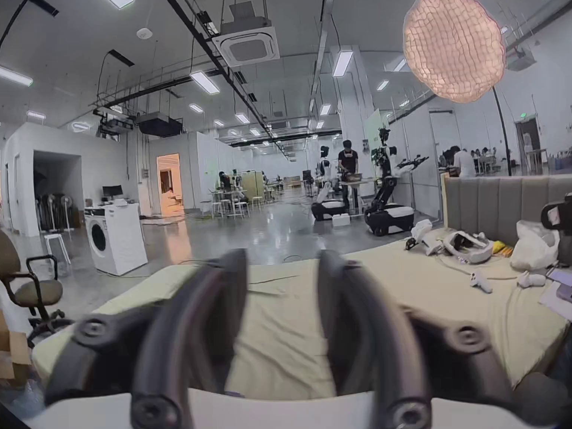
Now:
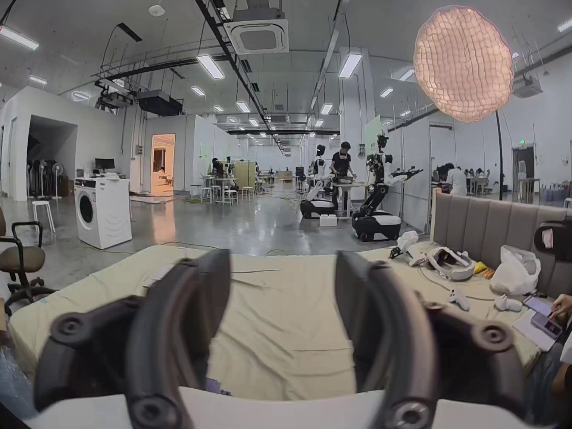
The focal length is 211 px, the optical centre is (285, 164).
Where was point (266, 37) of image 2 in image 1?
[256, 46]
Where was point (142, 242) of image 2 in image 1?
[158, 264]
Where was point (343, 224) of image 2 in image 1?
[357, 222]
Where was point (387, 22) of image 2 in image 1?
[373, 15]
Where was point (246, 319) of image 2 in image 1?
[266, 329]
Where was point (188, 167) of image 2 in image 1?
[195, 184]
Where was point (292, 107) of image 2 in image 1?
[291, 113]
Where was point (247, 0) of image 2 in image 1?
[232, 12]
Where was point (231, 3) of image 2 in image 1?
[217, 17]
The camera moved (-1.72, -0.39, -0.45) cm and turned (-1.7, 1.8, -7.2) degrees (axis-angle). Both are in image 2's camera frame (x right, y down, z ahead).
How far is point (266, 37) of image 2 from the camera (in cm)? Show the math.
In image 1: (256, 46)
Lens distortion: too large to triangulate
Estimated depth ≈ 319.9 cm
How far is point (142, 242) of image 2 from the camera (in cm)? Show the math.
In image 1: (158, 264)
Lens distortion: too large to triangulate
Estimated depth ≈ 229.7 cm
